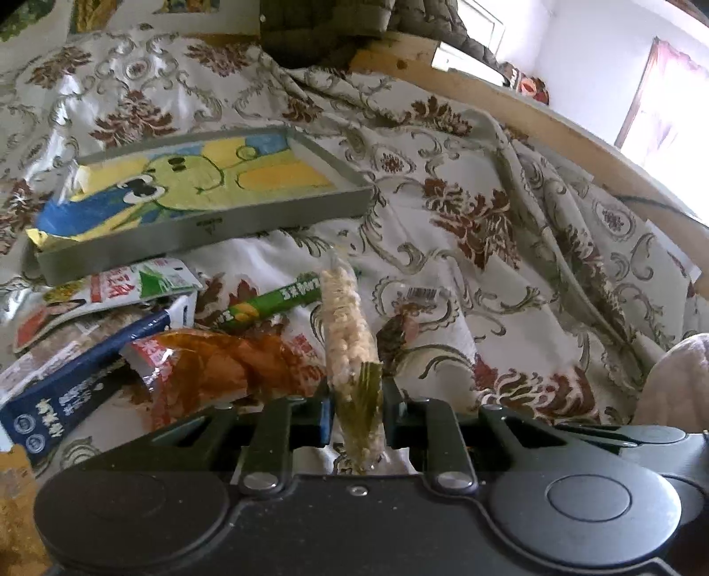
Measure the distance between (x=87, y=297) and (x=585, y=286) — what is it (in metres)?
0.501

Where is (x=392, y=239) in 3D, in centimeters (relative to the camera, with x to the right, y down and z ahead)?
(3.8, -7.5, 36.6)

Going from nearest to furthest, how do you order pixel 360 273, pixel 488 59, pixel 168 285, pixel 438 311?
1. pixel 168 285
2. pixel 438 311
3. pixel 360 273
4. pixel 488 59

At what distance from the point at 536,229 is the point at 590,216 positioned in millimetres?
93

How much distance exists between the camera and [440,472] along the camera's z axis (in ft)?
0.203

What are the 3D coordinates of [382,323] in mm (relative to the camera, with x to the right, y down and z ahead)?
(20, 14, 275)

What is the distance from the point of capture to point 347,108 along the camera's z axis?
60.7cm

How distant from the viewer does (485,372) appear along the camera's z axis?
0.790ft

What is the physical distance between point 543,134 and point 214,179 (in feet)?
1.799

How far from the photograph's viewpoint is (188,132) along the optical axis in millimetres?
479

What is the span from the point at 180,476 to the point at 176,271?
8.51 inches

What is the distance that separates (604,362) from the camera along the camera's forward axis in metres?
0.278

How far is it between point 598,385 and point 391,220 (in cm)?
29.8

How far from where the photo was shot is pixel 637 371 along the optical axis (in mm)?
281

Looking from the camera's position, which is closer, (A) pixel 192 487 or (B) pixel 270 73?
(A) pixel 192 487

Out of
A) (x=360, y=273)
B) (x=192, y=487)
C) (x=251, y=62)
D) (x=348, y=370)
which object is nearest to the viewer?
(x=192, y=487)

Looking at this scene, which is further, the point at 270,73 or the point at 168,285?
the point at 270,73

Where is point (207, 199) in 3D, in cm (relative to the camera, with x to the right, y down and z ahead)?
(-17.3, -12.2, 33.8)

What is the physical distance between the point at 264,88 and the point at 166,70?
23.7 cm

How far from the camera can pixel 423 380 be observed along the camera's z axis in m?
0.227

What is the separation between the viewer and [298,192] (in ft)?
1.266

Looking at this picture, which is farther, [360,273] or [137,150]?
[137,150]

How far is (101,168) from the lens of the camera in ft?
1.092
